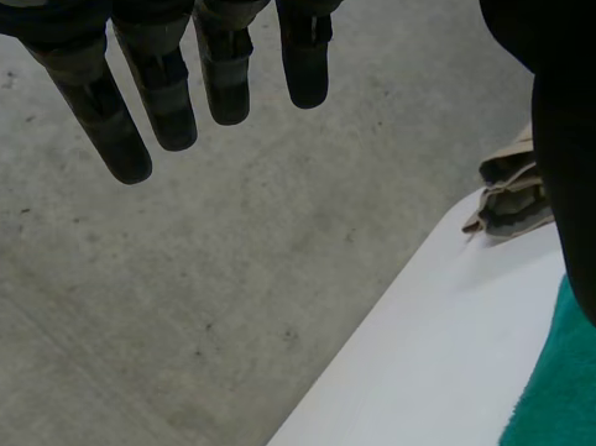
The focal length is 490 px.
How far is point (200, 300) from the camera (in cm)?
66.5
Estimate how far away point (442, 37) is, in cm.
105.0
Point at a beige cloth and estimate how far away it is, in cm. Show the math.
Pixel: (513, 208)
Endpoints: (491, 154), (511, 237)
Apparent size = sqrt((511 - 491)^2 + (237 - 154)^2) = 85 px
Actual size ≈ 10.0 cm
Depth = focal length * actual size / apparent size = 490 * 10.0 / 85 = 57.6 cm
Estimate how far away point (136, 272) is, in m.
0.63
